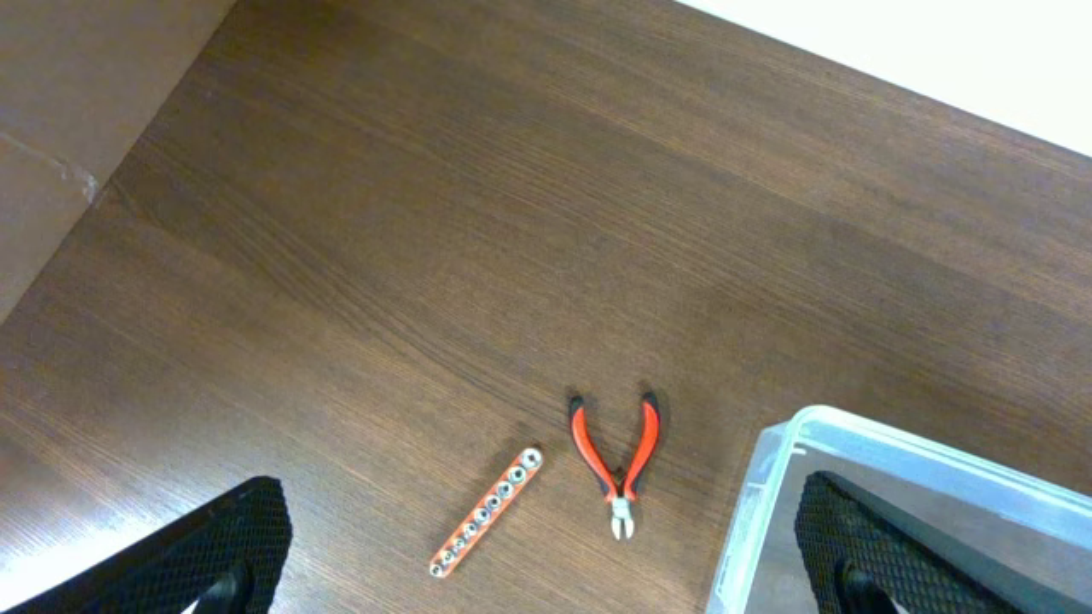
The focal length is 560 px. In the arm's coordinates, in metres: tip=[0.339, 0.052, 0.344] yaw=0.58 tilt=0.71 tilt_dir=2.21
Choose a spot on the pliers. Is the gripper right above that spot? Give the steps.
Pliers: at (620, 493)
Spot straight below the gripper: (567, 464)
Gap right in the image ~ 0.041 m
Gap up in the image ~ -0.022 m
Image right, in the arm's axes = (cos(yaw), sin(yaw)) = (cos(0.58), sin(0.58)) = (0.836, 0.548)
Image up, in the arm's axes = (-sin(yaw), cos(yaw)) = (-0.548, 0.836)
Move = gap right * image right + gap up * image up = 0.041 * (0.836, 0.548) + (-0.022) * (-0.548, 0.836) = (0.046, 0.004) m
New position = tip + move = (0.339, 0.052) + (0.046, 0.004) = (0.385, 0.056) m
Distance to move = sqrt(0.046**2 + 0.004**2) = 0.046 m
Lined up (within 0.02 m)? 0.046 >= 0.02, so no
